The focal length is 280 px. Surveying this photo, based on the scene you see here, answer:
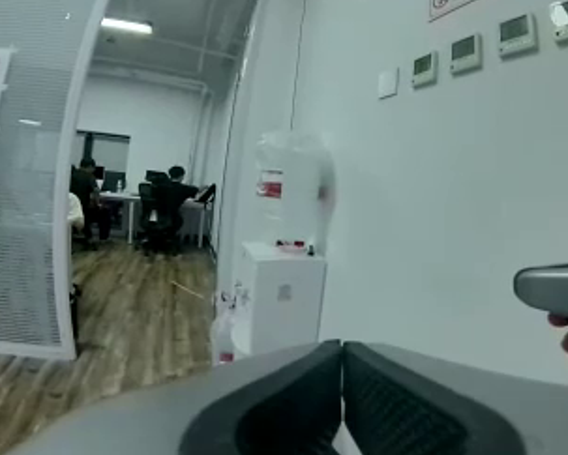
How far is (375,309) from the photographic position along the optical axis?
82.3 cm

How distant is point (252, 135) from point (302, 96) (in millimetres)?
385

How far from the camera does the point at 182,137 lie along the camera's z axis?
3.958 m

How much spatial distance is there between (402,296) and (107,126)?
4350 mm

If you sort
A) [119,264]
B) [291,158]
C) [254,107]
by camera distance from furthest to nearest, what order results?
1. [119,264]
2. [254,107]
3. [291,158]

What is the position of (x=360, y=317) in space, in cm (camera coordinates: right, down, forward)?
(24.5, 30.1, 89.3)

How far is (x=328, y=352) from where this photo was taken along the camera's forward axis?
3.94 inches

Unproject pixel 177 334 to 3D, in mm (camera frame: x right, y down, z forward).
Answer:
(-789, 778, 2025)

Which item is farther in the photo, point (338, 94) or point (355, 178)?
point (338, 94)

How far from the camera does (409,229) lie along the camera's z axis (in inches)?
27.65

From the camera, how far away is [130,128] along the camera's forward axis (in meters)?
3.738

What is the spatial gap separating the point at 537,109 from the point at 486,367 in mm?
537

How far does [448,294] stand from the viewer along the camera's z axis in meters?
0.577

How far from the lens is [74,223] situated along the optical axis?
2169 millimetres

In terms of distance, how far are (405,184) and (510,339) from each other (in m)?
0.465

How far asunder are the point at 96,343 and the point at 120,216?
3335 mm

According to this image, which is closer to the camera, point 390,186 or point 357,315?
point 390,186

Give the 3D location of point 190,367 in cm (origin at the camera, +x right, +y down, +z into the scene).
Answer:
(-58.3, 84.9, 165.3)

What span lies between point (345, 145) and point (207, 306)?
2.097 metres

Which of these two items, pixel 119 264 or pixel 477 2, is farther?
pixel 119 264

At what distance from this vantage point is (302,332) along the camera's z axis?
1.119m

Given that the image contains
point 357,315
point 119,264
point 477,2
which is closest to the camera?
point 477,2

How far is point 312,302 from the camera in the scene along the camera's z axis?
3.650 ft
